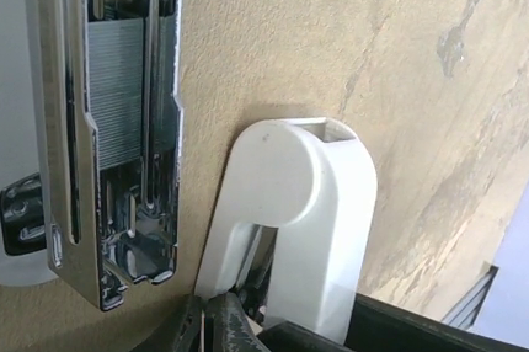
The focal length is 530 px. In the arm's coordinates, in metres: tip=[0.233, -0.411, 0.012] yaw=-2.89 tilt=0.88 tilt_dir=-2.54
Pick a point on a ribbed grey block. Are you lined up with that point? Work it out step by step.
Ribbed grey block: at (116, 37)
Going straight down, the gripper lands at: (193, 294)
Error right in the picture ≈ -0.039 m
Error up in the picture ≈ 0.084 m
Picture right, in the arm's axes = (cos(yaw), sin(yaw)) = (cos(-2.89), sin(-2.89)) = (-0.969, -0.249)
Picture up, in the arm's axes = (-sin(yaw), cos(yaw)) = (0.249, -0.969)
Move = error right * picture right + error up * picture up = -0.039 * (-0.969, -0.249) + 0.084 * (0.249, -0.969) = (0.059, -0.072) m
Goal = tip + move = (0.233, -0.411) + (0.059, -0.072) = (0.292, -0.483) m
Distance to move = sqrt(0.059^2 + (-0.072)^2) = 0.093 m
Lined up (within 0.02 m)? 0.093 >= 0.02, so no
